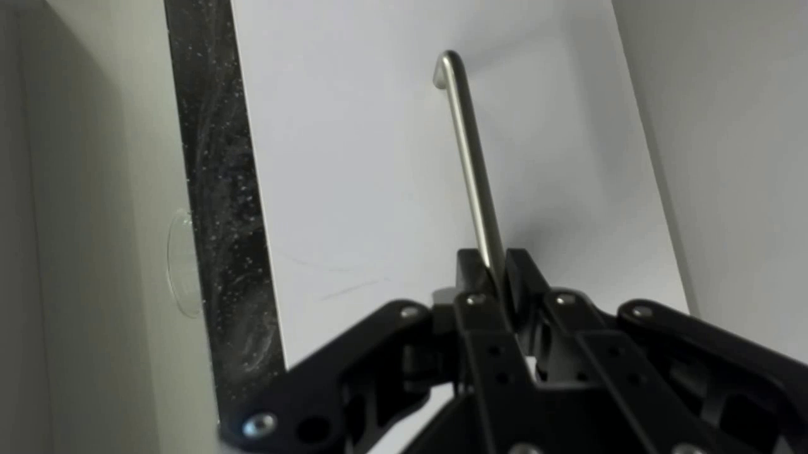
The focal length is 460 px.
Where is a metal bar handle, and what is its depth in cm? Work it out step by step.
Position in the image: (450, 79)
Endpoints: (443, 52), (498, 290)
Size in pixels = sqrt((498 - 443)**2 + (290 - 52)**2) = 244 px
Actual size ~ 9.1 cm
Depth = focal length * actual size / size in pixels = 460 * 9.1 / 244 = 17.2 cm
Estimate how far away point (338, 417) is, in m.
0.087
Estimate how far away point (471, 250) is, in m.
0.162
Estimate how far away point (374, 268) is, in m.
0.178
